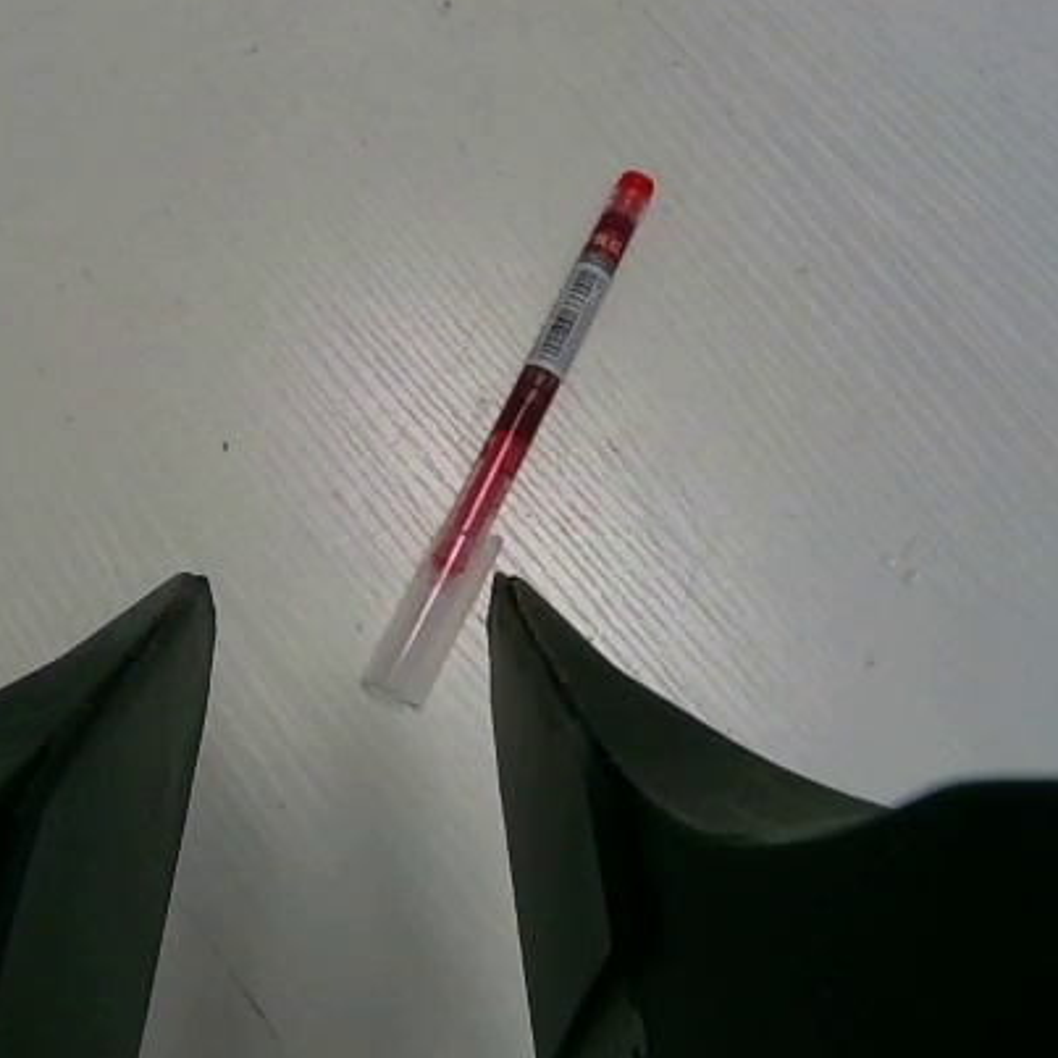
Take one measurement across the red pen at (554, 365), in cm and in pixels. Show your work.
Physical size ≈ 14.2 cm
Opposite edges: (389, 696), (649, 177)
Size in pixels = sqrt((649 - 389)^2 + (696 - 177)^2) = 580 px
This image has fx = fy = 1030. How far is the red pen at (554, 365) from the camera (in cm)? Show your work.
Distance = focal length * physical size / size in pixels = 1030 * 14.2 / 580 = 25.2 cm
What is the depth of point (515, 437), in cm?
24.2
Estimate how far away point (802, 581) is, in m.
0.24
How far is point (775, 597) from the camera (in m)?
0.24
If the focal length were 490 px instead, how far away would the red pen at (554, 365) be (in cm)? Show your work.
Distance = focal length * physical size / size in pixels = 490 * 14.2 / 580 = 12.0 cm
